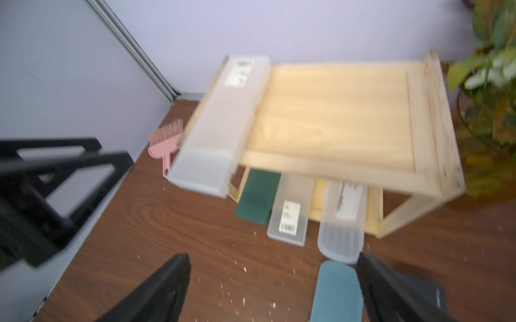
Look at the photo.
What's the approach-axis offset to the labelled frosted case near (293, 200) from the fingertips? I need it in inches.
Around 10 inches.
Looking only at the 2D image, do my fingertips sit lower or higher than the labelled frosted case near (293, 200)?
Lower.
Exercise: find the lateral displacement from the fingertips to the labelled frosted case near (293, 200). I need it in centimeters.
Right 6 centimeters.
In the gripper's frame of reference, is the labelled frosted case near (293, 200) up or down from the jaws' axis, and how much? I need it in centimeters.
Down 15 centimeters.
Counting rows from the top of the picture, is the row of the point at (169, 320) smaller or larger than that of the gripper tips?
Larger.
